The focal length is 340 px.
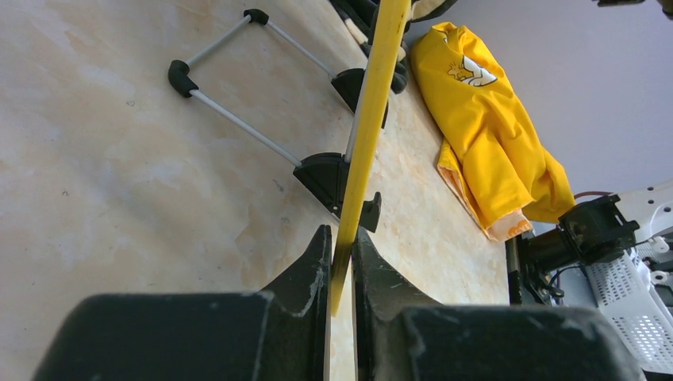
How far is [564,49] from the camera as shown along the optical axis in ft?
2.320

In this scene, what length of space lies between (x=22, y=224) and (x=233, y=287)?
0.289ft

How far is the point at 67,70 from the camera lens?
0.166 meters

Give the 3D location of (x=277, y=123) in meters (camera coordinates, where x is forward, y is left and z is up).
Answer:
(0.268, 0.051, 0.052)

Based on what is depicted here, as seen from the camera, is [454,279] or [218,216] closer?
[218,216]

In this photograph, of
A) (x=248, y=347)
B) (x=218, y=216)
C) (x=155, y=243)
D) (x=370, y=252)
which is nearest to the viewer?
(x=248, y=347)

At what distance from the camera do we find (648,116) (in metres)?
0.714

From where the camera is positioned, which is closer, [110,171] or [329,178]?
[110,171]

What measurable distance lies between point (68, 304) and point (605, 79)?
3.009ft

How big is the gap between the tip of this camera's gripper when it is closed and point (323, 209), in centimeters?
11.0

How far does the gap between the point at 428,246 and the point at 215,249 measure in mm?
236

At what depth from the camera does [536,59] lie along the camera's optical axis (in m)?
0.733

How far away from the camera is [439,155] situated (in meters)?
0.516

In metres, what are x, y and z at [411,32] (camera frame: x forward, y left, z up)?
(0.640, -0.130, 0.297)

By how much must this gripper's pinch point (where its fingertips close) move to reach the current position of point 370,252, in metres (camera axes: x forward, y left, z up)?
(-0.034, -0.009, -0.001)

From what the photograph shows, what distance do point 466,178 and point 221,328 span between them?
0.527 meters

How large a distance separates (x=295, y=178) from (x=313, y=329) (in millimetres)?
191

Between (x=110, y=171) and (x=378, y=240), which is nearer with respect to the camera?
(x=110, y=171)

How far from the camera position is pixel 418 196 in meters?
0.394

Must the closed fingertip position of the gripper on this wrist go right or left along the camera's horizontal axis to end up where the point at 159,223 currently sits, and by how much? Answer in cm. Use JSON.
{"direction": "left", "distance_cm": 8.8}

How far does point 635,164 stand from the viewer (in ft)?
2.505

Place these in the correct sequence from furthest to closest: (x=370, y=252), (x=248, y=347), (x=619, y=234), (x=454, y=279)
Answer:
(x=619, y=234) > (x=454, y=279) > (x=370, y=252) > (x=248, y=347)

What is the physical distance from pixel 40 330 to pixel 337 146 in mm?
241

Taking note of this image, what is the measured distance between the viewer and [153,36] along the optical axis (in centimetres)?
21.7

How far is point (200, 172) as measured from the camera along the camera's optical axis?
0.194 metres

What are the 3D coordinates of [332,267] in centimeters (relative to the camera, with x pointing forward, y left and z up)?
(13.1, 0.4, -2.9)

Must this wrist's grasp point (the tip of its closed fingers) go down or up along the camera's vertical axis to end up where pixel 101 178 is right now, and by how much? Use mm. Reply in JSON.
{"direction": "up", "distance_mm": 25}
